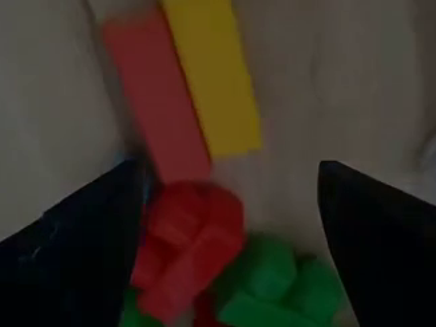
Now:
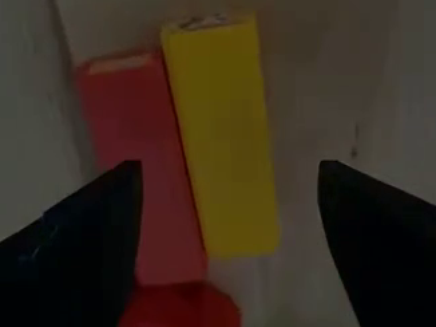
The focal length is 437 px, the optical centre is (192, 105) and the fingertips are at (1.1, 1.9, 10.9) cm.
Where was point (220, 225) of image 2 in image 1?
[217, 131]
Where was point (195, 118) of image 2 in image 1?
[191, 55]
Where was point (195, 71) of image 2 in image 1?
[188, 19]
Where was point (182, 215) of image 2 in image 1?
[189, 126]
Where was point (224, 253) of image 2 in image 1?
[223, 153]
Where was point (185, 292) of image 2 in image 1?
[197, 189]
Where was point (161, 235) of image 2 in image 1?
[174, 143]
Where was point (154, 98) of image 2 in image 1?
[160, 42]
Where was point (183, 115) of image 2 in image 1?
[182, 54]
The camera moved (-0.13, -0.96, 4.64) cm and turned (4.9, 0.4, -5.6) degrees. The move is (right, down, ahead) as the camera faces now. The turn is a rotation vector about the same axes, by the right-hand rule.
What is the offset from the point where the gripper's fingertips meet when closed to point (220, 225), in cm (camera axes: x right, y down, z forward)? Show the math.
Match in image 1: (217, 131)
Lens distortion: small
With the camera's turn undone = (217, 131) rotated by (-4.9, -0.4, 5.6) degrees = (210, 171)
Disparity in y = 171 - 225 = -54 px
Pixels from centre = 171 - 105 = 66 px
Depth = (focal length × move down - pixels from centre × move ahead) / disparity = (437 × (-0.96) - 66 × 4.64) / (-54) = (-419.52 - 306.24) / (-54) = -725.76 / (-54) = 13.4 cm
Right of the camera = (x - centre x) × depth / focal length = (220 - 192) × 13.4 / 437 = 0.9 cm
Down from the camera = (y - centre y) × depth / focal length = (225 - 105) × 13.4 / 437 = 3.7 cm
From the fingertips = (right, down, depth) - fingertips = (0.9, 3.7, 13.4) - (1.1, 1.9, 10.9) = (-0.2, 1.8, 2.5) cm
Between the fingers? no
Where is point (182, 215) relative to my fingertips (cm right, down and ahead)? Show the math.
Match in image 1: (189, 126)
Lens distortion: small
With the camera's turn undone = (189, 126) rotated by (-4.9, -0.4, 5.6) degrees = (182, 163)
Disparity in y = 163 - 215 = -52 px
Pixels from centre = 163 - 105 = 58 px
Depth = (focal length × move down - pixels from centre × move ahead) / disparity = (437 × (-0.96) - 58 × 4.64) / (-52) = (-419.52 - 269.12) / (-52) = -688.64 / (-52) = 13.2 cm
Right of the camera = (x - centre x) × depth / focal length = (182 - 192) × 13.2 / 437 = -0.3 cm
Down from the camera = (y - centre y) × depth / focal length = (215 - 105) × 13.2 / 437 = 3.3 cm
From the fingertips = (right, down, depth) - fingertips = (-0.3, 3.3, 13.2) - (1.1, 1.9, 10.9) = (-1.4, 1.4, 2.3) cm
Between the fingers? no
